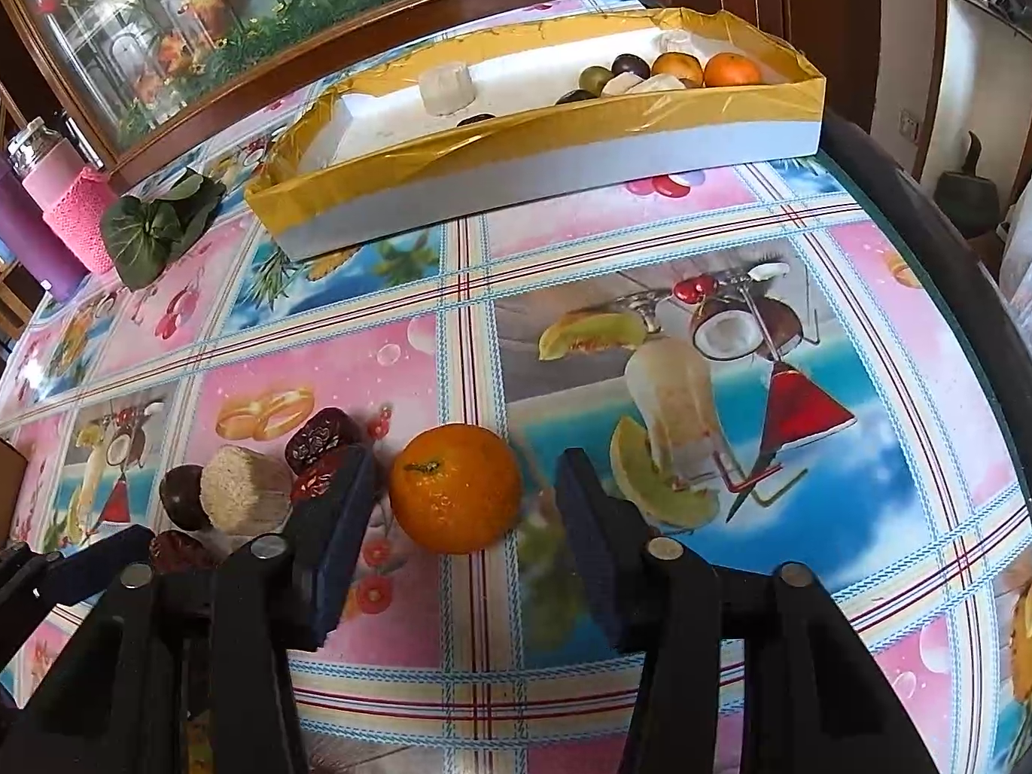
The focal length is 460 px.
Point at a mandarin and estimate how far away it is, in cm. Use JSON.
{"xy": [454, 482], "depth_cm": 10.9}
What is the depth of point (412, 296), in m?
0.193
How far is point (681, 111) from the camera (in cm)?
16.1
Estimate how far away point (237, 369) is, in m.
0.203
